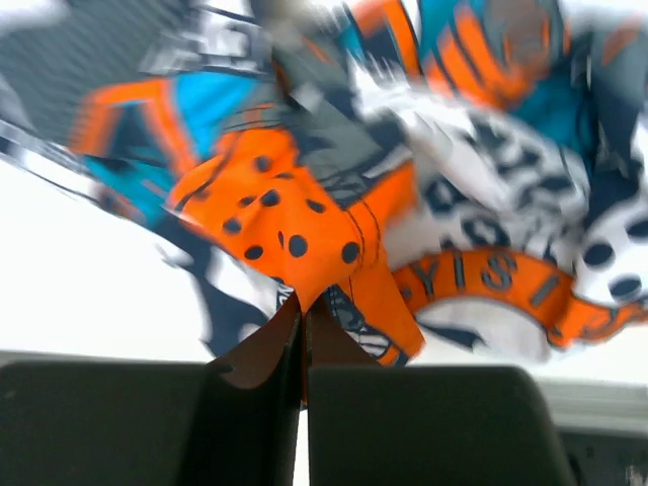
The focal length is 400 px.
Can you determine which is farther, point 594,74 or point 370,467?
point 594,74

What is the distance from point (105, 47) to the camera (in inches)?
7.52

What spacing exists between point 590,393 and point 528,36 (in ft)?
0.93

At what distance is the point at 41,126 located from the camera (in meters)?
0.20

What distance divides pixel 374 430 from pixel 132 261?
0.34 meters

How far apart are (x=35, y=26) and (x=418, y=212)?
215 mm

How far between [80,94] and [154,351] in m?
0.25

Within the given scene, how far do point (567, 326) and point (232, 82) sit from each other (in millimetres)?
194

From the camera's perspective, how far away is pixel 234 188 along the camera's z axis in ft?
0.48

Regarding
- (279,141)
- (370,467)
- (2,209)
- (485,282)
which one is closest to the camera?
(370,467)

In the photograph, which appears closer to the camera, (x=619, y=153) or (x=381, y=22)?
(x=619, y=153)

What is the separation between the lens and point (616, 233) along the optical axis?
171 mm

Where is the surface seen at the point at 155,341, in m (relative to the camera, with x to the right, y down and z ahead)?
(-0.157, 0.086, 0.367)

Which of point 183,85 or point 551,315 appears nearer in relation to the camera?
point 183,85

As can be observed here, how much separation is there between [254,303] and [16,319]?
31.2 cm

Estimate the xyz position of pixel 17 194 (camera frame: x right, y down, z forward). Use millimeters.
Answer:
(-251, -44, 320)

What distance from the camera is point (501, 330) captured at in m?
0.21

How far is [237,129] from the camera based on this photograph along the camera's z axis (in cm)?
16.8

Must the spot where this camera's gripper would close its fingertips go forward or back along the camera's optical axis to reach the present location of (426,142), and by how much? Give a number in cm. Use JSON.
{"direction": "forward", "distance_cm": 2.5}

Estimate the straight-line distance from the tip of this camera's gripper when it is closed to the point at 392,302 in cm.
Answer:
4.3

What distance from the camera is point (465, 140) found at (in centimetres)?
17.3

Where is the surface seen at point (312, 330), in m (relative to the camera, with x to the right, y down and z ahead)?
(-0.003, 0.020, 0.099)

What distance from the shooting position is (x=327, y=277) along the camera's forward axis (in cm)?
12.5

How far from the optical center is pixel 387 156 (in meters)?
0.17

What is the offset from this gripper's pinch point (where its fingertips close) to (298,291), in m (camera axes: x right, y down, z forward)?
(-0.002, -0.004, -0.028)

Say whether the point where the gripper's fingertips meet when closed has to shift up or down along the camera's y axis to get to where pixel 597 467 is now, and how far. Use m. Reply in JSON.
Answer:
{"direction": "down", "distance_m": 0.173}

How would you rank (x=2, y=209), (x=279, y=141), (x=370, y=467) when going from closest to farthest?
(x=370, y=467) < (x=279, y=141) < (x=2, y=209)
